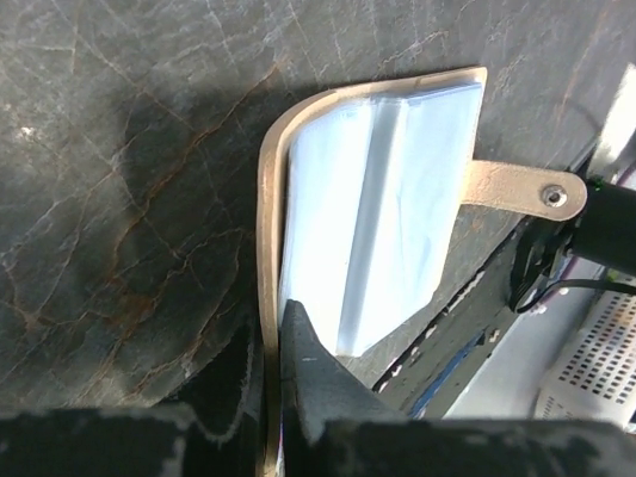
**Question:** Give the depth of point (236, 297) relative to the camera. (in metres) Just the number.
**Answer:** 0.146

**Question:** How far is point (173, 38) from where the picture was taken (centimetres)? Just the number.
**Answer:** 10.0

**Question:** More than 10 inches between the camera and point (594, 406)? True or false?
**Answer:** True

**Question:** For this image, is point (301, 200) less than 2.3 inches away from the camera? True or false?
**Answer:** False

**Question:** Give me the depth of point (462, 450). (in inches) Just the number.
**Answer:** 1.3

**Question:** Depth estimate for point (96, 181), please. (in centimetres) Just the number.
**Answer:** 9.8

